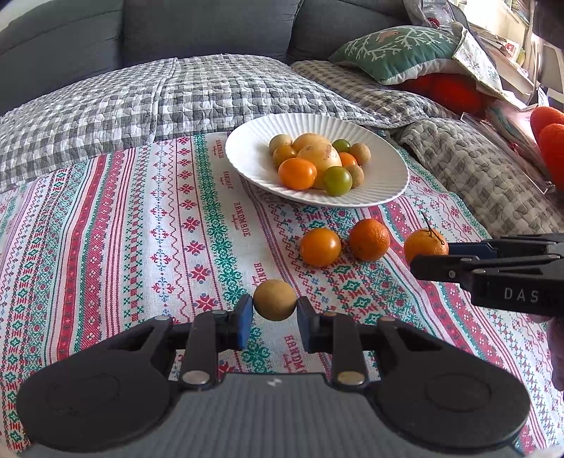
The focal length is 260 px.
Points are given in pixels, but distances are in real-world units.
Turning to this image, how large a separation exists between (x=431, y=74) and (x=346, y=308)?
0.621 meters

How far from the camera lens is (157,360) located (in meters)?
0.071

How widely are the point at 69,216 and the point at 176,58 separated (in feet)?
2.094

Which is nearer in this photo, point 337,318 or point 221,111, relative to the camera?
point 337,318

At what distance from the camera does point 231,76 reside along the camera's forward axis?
426mm

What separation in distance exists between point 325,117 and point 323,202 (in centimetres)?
20.8

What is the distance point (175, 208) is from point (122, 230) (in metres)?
0.059

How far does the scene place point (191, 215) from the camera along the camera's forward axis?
248mm

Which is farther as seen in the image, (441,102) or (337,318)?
(441,102)

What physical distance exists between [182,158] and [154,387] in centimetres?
31.5

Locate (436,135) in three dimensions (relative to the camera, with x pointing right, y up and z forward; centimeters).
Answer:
(27.6, 17.8, 35.7)

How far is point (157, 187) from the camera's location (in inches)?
10.64

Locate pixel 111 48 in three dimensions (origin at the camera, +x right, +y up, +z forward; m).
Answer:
(-0.529, 0.627, 0.556)

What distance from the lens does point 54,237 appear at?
0.693 ft

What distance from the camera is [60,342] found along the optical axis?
0.469ft

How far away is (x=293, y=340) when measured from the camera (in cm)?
17.6

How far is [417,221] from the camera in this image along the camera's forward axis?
0.883 feet

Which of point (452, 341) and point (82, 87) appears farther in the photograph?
point (82, 87)

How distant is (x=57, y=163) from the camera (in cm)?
28.6

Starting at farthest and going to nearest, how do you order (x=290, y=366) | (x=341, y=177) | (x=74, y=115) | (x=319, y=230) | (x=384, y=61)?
(x=384, y=61) → (x=74, y=115) → (x=341, y=177) → (x=319, y=230) → (x=290, y=366)

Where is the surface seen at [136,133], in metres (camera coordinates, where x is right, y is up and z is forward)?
(-0.198, 0.155, 0.320)

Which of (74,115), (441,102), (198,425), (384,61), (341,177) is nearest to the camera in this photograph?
(198,425)

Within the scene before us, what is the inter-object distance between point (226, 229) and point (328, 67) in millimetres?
695
